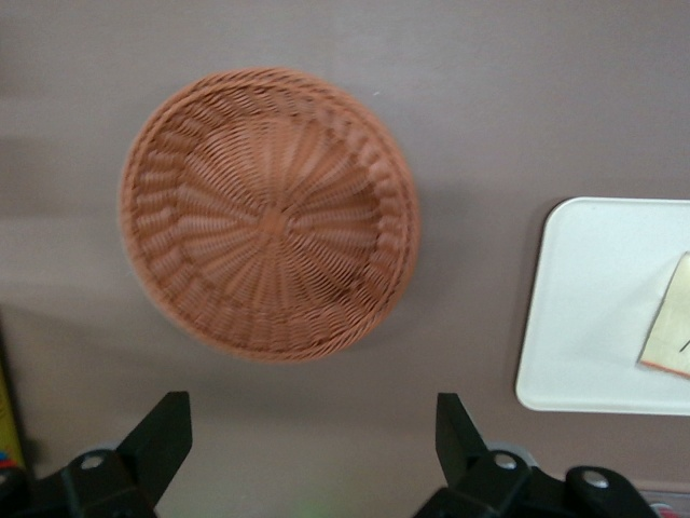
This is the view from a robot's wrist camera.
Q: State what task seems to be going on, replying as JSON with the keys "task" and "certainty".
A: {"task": "possibly moving the pale yellow item between the white tray and the empty basket, though the open gripper isn't holding anything in view", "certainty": "low"}
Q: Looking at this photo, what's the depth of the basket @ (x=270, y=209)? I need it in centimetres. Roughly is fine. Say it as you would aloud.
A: forty-four centimetres
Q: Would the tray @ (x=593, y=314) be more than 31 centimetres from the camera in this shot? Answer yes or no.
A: yes
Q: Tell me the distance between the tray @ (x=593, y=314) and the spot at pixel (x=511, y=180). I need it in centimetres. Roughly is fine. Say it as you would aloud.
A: nineteen centimetres
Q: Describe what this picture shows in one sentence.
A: A round, reddish-brown wicker basket sits empty on a grey surface beside a white tray holding a pale yellow item, with two black gripper fingers at the bottom edge and a partly visible yellow object at the left.
